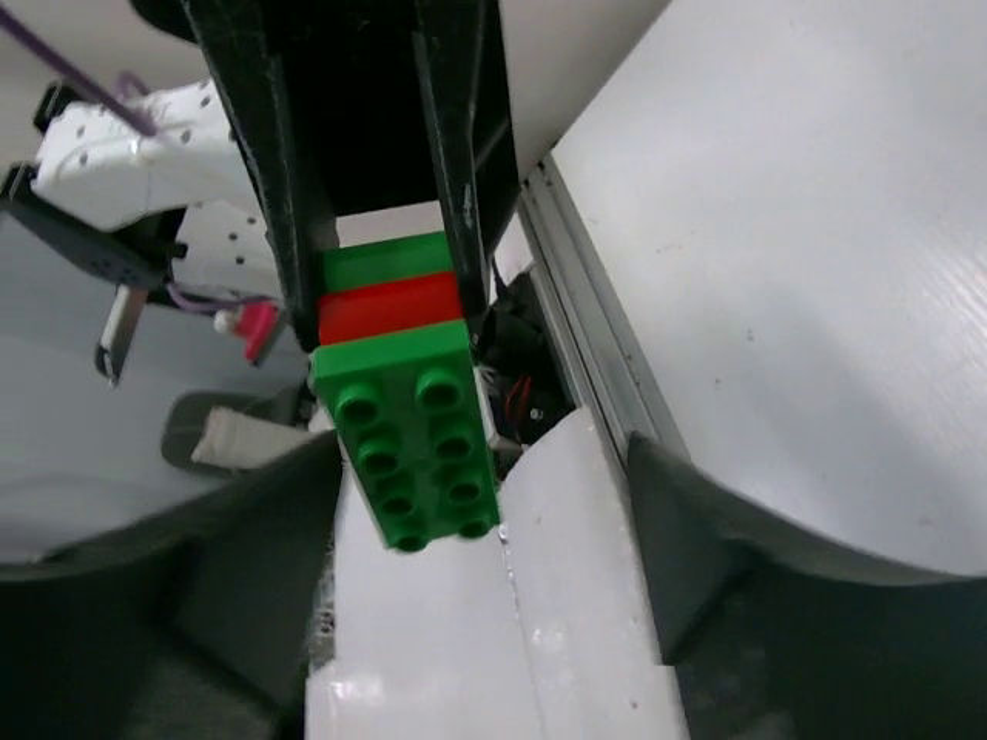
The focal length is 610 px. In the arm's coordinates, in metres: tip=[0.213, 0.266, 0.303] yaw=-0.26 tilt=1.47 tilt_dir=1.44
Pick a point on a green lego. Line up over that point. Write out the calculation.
Green lego: at (398, 392)
Where the gripper would land: (928, 588)
Offset right in the image ≈ 0.013 m, ignoring height (the point only appears left of the landing spot because of the viewpoint)
Offset up in the image ≈ -0.002 m
Image right, in the arm's axes = (cos(yaw), sin(yaw)) = (cos(-0.26), sin(-0.26)) = (0.966, -0.257)
Image up, in the arm's axes = (-sin(yaw), cos(yaw)) = (0.257, 0.966)
Move = offset right × image right + offset up × image up = 0.013 × (0.966, -0.257) + (-0.002) × (0.257, 0.966) = (0.012, -0.005) m
Goal = tip + move = (0.213, 0.266) + (0.012, -0.005) = (0.225, 0.261) m
Distance to move = √(0.012² + (-0.005)²) = 0.013 m
Already lined up (within 0.02 m)? 0.013 < 0.02, so yes
